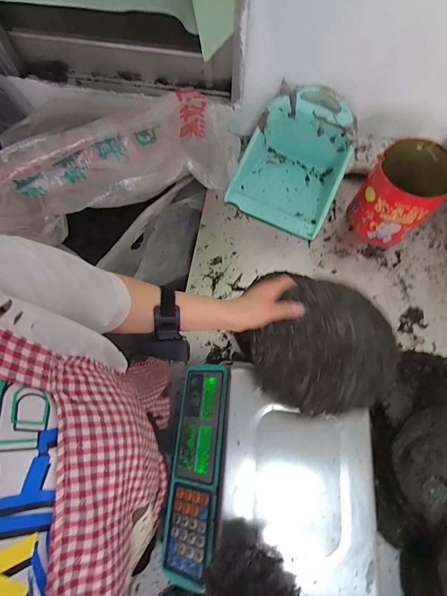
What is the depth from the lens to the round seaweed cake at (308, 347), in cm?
47.1
